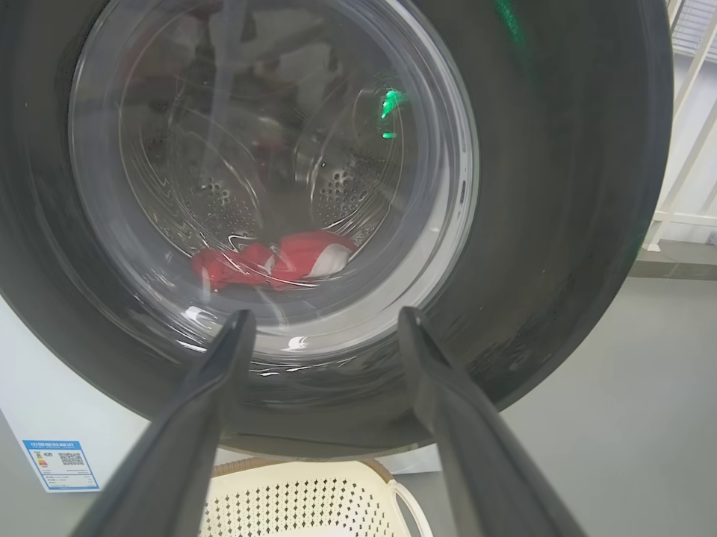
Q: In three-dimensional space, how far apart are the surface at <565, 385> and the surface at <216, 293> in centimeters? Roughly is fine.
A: roughly 76 centimetres
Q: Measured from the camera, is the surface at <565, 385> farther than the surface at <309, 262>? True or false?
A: true
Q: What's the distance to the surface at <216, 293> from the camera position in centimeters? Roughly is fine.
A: Looks like 37 centimetres.
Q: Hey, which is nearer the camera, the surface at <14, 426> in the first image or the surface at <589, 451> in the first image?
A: The surface at <14, 426> in the first image is closer to the camera.
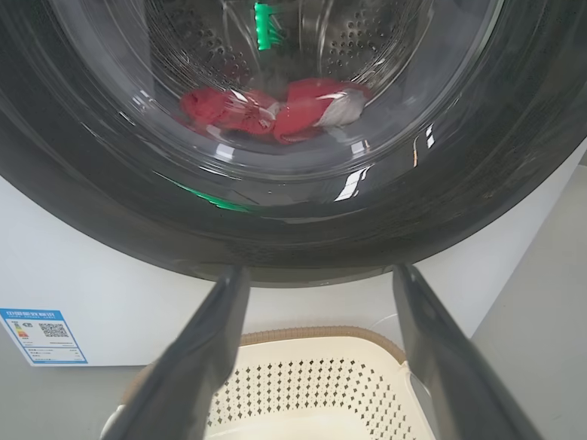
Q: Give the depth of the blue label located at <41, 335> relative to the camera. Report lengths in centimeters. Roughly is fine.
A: Estimated at 43 centimetres.
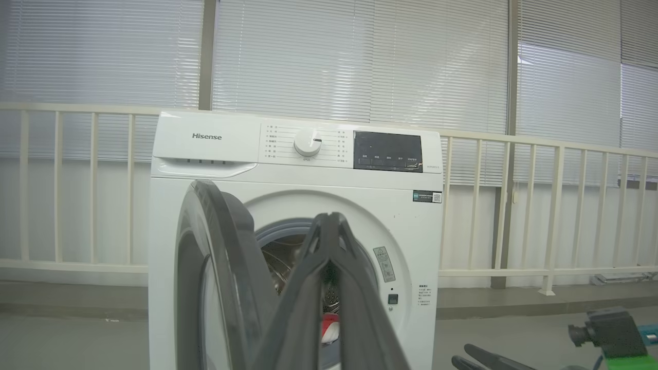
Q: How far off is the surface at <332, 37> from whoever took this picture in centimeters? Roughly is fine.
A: Its depth is about 125 centimetres.
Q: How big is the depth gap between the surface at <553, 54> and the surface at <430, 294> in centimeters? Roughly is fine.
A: 88 centimetres, approximately.
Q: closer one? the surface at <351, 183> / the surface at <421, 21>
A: The nearer one is the surface at <351, 183>.
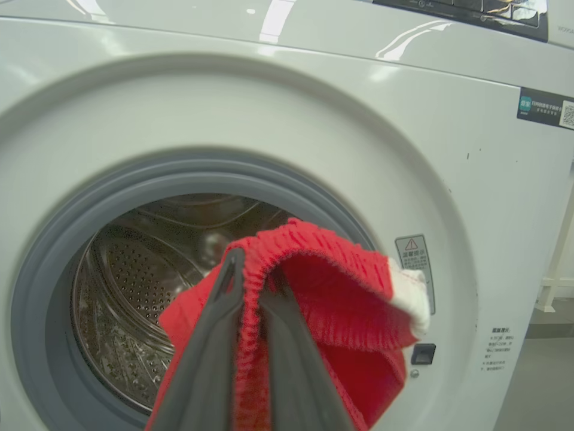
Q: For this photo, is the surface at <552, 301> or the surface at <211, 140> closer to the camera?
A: I'd say the surface at <211, 140>.
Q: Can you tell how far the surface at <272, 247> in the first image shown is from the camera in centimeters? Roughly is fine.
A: Close to 39 centimetres.
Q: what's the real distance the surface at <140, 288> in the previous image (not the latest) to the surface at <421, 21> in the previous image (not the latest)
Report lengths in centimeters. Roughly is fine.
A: Estimated: 199 centimetres.
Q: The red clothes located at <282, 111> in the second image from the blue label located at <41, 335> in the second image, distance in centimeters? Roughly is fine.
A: Estimated: 37 centimetres.
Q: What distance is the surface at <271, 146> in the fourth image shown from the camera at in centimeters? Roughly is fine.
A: 21 centimetres, roughly.
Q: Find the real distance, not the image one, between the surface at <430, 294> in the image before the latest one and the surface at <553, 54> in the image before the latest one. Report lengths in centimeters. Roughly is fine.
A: Around 173 centimetres.
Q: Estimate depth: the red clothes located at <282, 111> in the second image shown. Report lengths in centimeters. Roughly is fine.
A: I'd estimate 35 centimetres.
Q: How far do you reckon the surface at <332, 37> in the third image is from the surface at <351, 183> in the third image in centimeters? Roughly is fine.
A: It's about 106 centimetres.
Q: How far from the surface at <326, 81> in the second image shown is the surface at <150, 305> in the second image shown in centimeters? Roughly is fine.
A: About 29 centimetres, straight-line.
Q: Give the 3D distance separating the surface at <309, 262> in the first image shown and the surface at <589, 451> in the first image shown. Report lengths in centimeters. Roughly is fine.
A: Somewhere around 62 centimetres.
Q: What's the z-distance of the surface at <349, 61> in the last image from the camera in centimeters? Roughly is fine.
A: Approximately 20 centimetres.
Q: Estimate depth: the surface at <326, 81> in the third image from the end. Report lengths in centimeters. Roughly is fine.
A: Approximately 34 centimetres.
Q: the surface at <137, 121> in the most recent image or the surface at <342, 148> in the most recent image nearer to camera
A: Pretty sure it's the surface at <137, 121> in the most recent image.
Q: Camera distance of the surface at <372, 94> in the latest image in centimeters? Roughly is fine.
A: Looks like 21 centimetres.
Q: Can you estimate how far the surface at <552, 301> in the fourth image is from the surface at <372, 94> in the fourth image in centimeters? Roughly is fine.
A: Somewhere around 167 centimetres.
